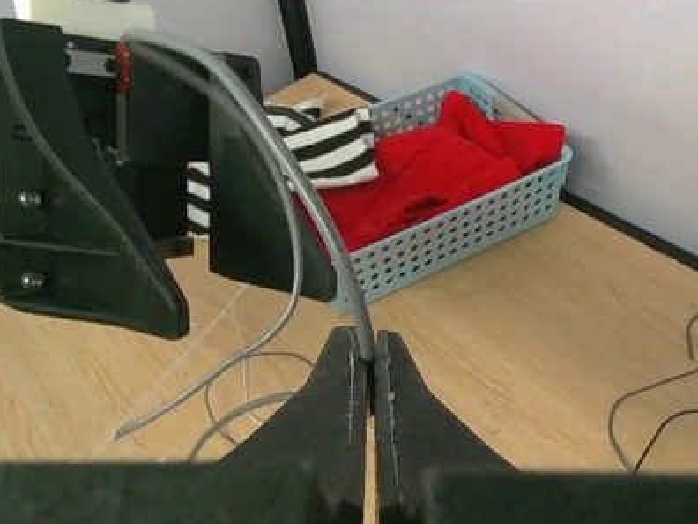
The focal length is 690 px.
point <619, 124> z distance from camera: 689 millimeters
point <189, 417> depth: 643 millimeters
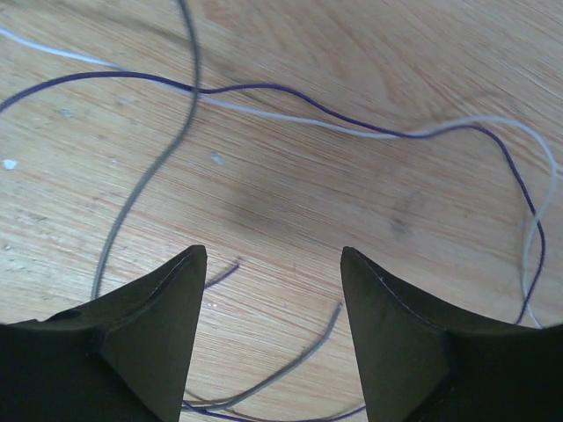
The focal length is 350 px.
point <499, 243> z distance from camera: 196 millimeters
point <22, 95> depth: 147 millimeters
